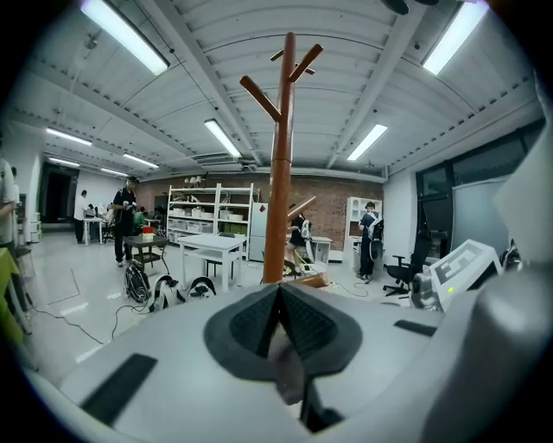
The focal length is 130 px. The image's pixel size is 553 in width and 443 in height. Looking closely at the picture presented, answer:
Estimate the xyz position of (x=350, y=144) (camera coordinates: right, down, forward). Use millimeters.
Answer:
(1527, -1614, 2323)

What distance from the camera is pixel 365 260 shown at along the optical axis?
224.4 centimetres

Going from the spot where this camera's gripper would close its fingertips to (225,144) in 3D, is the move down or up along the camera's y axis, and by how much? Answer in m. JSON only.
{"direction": "up", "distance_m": 1.455}

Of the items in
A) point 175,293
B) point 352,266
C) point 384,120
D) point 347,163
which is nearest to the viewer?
point 175,293

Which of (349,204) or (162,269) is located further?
(349,204)

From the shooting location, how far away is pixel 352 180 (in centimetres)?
339.7

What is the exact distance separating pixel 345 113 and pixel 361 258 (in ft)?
8.585

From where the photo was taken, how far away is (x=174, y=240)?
3.234 m

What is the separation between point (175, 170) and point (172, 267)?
136.77 inches

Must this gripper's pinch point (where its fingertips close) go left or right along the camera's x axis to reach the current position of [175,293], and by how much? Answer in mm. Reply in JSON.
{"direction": "left", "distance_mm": 1058}

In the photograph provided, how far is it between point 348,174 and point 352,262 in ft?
7.330

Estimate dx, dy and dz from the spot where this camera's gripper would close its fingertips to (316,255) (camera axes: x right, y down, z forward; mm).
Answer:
(994, 849, 3144)

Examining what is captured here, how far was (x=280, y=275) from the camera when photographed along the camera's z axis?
19.2 cm

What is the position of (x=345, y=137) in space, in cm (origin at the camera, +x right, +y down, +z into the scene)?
(117.1, -147.0, 190.2)

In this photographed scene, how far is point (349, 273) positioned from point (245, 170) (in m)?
3.767

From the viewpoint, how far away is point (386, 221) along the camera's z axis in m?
3.081

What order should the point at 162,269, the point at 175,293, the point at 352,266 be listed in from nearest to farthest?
1. the point at 175,293
2. the point at 162,269
3. the point at 352,266

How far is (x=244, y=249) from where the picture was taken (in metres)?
3.170

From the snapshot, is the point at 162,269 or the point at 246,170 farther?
the point at 246,170

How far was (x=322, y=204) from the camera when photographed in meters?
3.494

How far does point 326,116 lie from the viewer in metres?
1.666

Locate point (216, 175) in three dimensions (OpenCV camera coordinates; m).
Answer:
(-1.930, -1.436, 3.729)

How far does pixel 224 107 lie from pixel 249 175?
2261mm

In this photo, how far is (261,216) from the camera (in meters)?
3.053

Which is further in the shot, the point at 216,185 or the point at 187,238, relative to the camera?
the point at 216,185

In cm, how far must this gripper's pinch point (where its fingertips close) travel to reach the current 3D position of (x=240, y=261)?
195.1

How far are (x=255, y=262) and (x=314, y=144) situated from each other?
9.814 ft
